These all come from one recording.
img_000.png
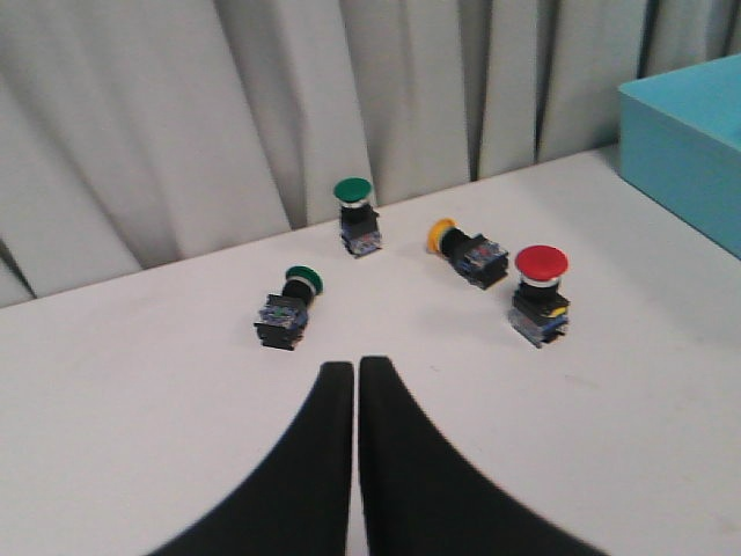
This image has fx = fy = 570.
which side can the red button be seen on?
right
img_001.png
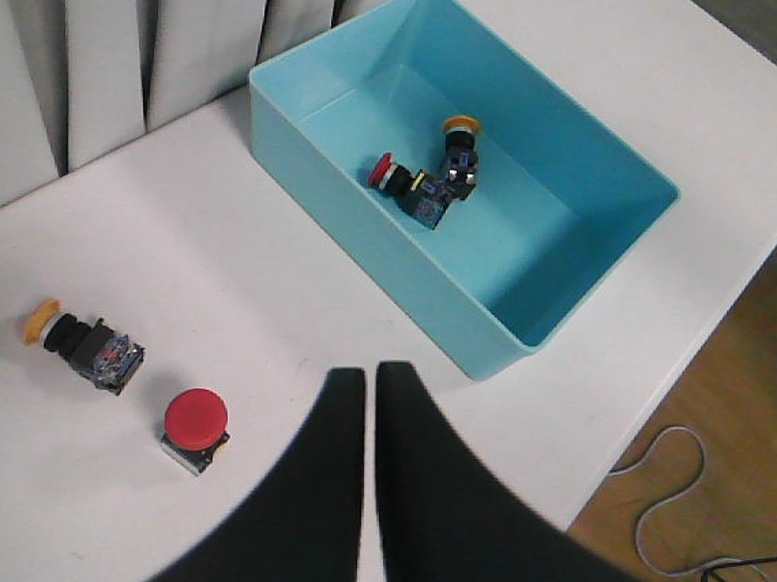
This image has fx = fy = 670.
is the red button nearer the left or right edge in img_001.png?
left
